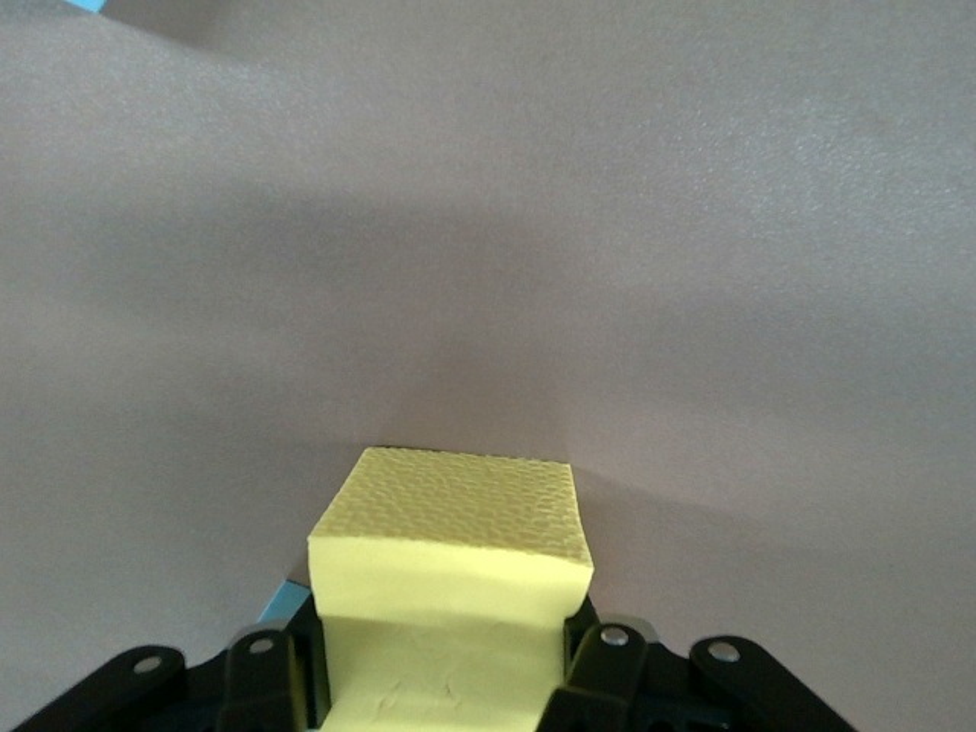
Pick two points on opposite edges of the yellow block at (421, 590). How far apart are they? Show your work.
Physical size: about 5.4 cm
Opposite edges: (313, 590), (586, 590)
Size in pixels = 586 - 313 = 273 px
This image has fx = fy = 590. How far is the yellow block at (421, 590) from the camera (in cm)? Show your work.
Depth = focal length * physical size / size in pixels = 590 * 5.4 / 273 = 11.7 cm
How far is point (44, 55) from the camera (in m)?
0.157
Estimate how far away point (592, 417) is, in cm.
17.1
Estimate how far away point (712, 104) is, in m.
0.147
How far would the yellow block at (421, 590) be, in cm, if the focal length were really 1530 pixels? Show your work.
Depth = focal length * physical size / size in pixels = 1530 * 5.4 / 273 = 30.3 cm
